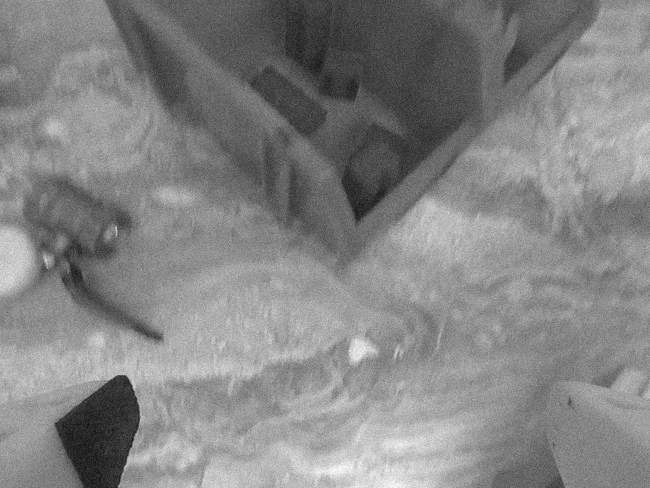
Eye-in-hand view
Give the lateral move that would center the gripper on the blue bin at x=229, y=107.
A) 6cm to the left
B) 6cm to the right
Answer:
A)
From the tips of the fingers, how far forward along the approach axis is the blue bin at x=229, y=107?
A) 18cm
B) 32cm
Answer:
A)
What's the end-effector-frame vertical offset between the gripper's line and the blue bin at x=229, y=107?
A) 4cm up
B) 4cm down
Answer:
A)
